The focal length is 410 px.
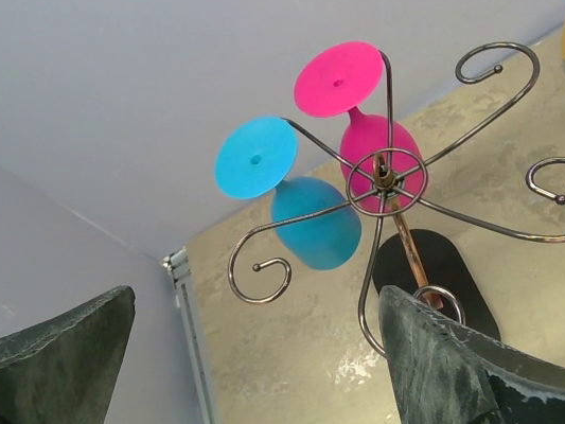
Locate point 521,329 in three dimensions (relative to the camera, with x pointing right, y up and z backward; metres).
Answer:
(0.287, -0.141, -0.490)

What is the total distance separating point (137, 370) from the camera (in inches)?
22.90

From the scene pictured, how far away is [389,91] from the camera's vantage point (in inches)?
12.57

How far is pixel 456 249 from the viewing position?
55.4 cm

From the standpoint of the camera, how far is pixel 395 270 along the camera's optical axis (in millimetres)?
571

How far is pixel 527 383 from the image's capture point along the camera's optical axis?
6.4 cm

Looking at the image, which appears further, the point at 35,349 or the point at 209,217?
the point at 209,217

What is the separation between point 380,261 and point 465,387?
52.3 cm

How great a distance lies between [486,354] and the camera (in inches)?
3.31

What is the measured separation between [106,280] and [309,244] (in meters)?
0.387

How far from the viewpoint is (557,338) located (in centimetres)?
47.0

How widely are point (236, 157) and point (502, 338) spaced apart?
394mm

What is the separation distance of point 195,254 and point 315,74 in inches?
19.78

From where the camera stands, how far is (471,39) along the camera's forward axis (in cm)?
65.6

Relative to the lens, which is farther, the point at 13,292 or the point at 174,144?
the point at 174,144

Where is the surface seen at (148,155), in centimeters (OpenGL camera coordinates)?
(-20.3, 8.6, -62.7)

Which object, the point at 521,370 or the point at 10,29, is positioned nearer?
the point at 521,370

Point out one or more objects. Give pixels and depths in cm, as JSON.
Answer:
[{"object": "rack", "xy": [385, 171], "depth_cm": 28.5}]
